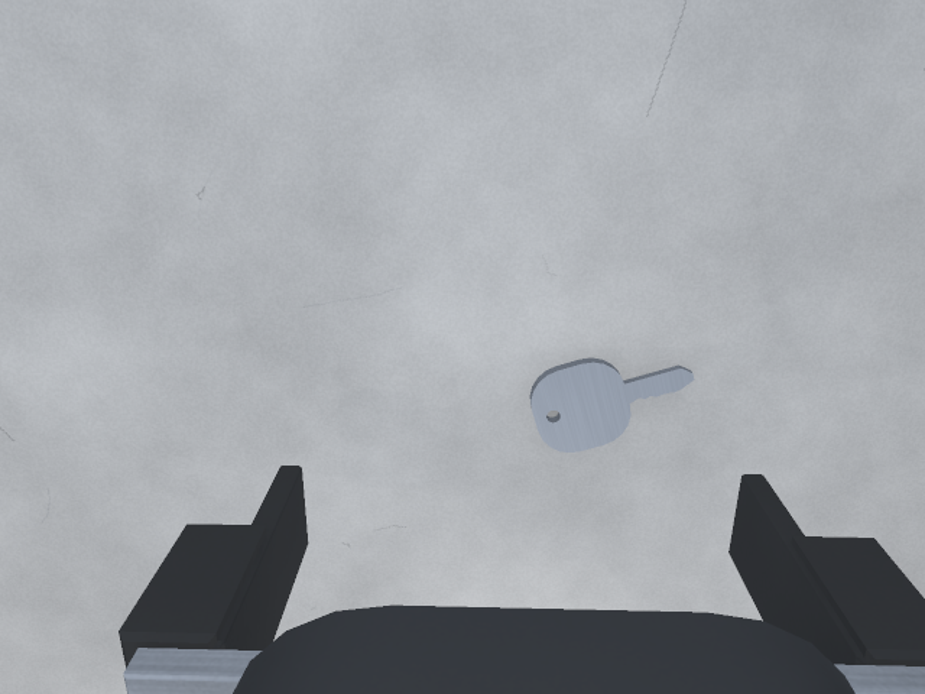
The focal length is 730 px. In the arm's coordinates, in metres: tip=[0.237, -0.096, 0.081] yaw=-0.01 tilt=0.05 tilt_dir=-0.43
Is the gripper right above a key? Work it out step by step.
Key: at (593, 401)
Spot straight below the gripper: (502, 403)
Gap right in the picture ~ 0.026 m
Gap up in the picture ~ 0.003 m
Picture right, in the arm's axes = (cos(yaw), sin(yaw)) = (cos(-0.01), sin(-0.01)) = (1.000, -0.010)
Picture up, in the arm's axes = (-sin(yaw), cos(yaw)) = (0.010, 1.000)
Move = gap right * picture right + gap up * picture up = 0.026 * (1.000, -0.010) + 0.003 * (0.010, 1.000) = (0.026, 0.003) m
Target = tip + move = (0.237, -0.096) + (0.026, 0.003) = (0.263, -0.093) m
Distance to move = sqrt(0.026**2 + 0.003**2) = 0.026 m
Lined up (within 0.02 m)? 0.026 >= 0.02, so no
